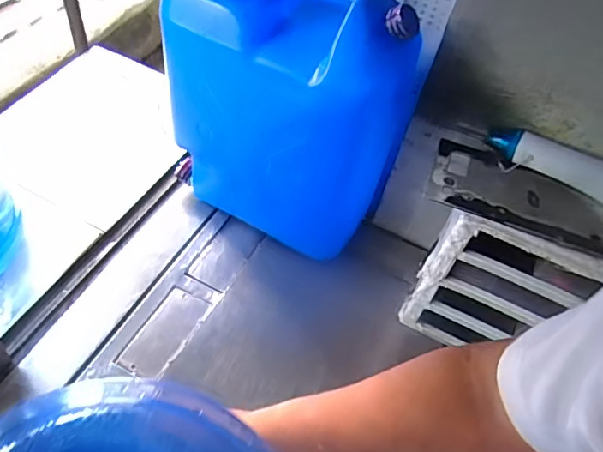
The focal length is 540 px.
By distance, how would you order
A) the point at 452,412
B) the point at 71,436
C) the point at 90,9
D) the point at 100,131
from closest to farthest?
the point at 71,436 → the point at 452,412 → the point at 100,131 → the point at 90,9

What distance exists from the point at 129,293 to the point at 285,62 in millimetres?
428

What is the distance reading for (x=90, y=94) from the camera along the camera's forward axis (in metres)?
1.210

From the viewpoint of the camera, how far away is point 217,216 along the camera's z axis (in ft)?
3.022

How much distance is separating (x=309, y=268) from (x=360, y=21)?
41.6cm

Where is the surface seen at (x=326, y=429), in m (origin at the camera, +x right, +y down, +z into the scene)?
(0.020, 0.169, 0.447)

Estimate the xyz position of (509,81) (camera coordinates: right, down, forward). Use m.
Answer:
(0.256, -0.179, 0.687)

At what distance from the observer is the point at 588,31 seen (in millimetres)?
617

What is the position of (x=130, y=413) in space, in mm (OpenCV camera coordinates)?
(-107, 117, 329)

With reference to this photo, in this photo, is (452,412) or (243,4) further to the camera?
(243,4)

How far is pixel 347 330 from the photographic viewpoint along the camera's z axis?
33.85 inches

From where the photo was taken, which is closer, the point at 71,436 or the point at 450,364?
the point at 71,436

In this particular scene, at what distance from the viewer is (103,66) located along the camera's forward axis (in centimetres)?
119.9

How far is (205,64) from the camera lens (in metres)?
0.695

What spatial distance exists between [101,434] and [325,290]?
1.956ft

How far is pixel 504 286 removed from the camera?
2.343ft

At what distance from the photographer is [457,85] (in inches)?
27.85

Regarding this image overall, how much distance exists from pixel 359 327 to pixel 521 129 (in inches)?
14.75

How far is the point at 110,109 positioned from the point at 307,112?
2.282 ft

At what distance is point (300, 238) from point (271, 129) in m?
0.217

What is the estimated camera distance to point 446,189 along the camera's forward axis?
67.9 centimetres

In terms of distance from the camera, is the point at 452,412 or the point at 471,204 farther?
the point at 471,204

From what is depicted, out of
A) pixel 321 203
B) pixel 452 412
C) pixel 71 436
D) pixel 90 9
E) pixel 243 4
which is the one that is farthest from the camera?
pixel 90 9
